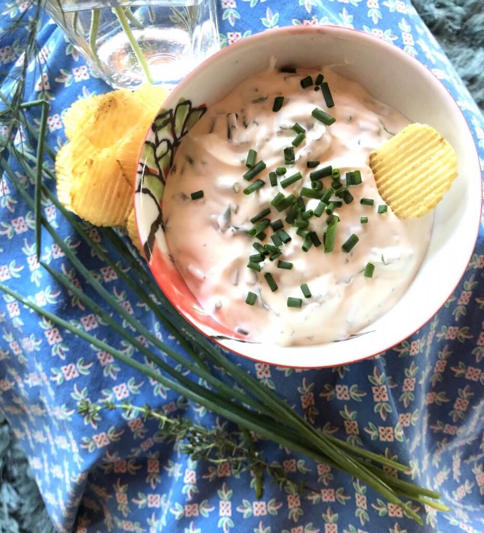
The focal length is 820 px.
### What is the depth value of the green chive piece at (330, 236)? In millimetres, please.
325

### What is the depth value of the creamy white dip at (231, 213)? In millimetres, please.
333

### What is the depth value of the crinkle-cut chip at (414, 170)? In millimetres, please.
324

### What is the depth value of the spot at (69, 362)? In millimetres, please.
386

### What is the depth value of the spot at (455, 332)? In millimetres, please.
394

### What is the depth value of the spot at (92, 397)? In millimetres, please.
385

